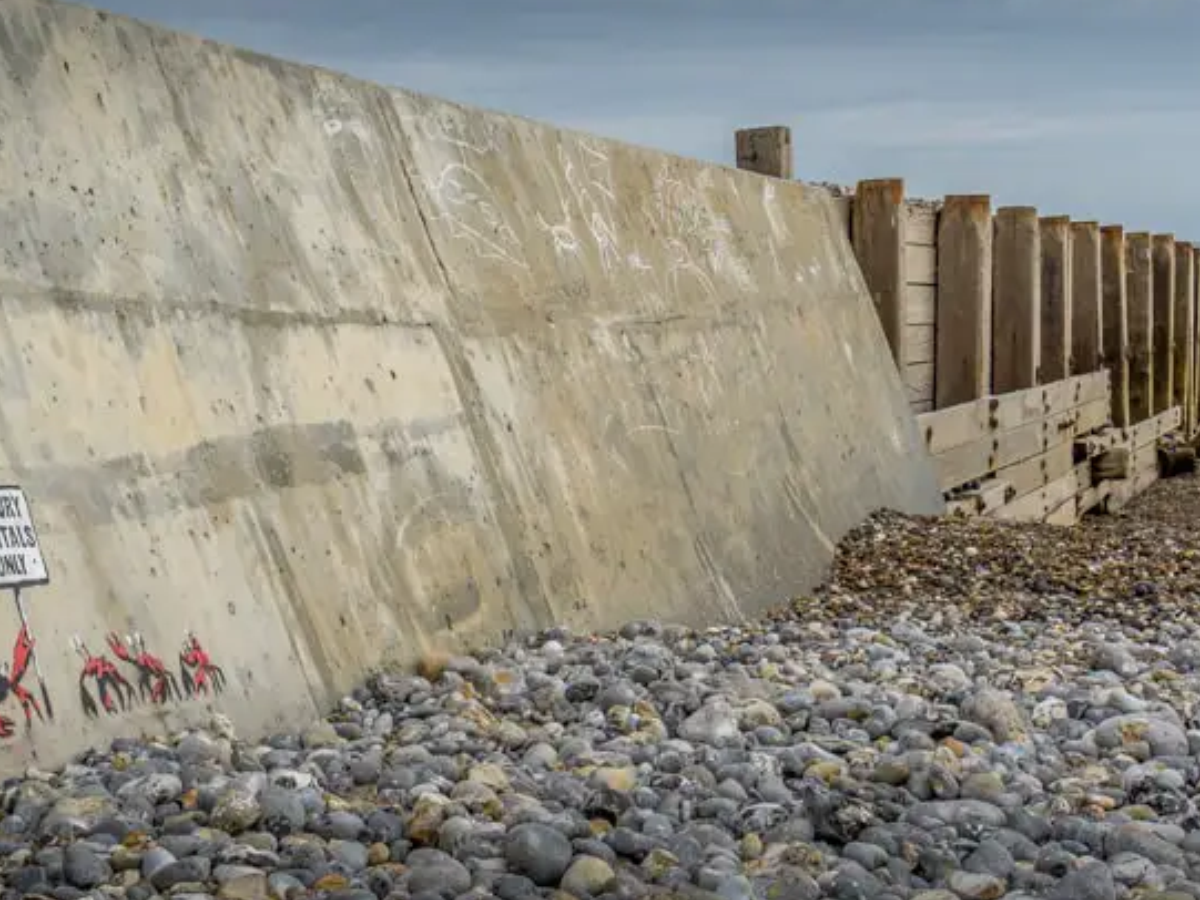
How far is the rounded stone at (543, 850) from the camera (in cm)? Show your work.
Endpoints: (503, 851), (574, 851)
True span ≈ 13.9 cm
Span in pixels = 574 - 503 = 71 px
Focal length ≈ 1710 px
Distance = focal length · true span / span in pixels = 1710 · 13.9 / 71 = 334.8 cm
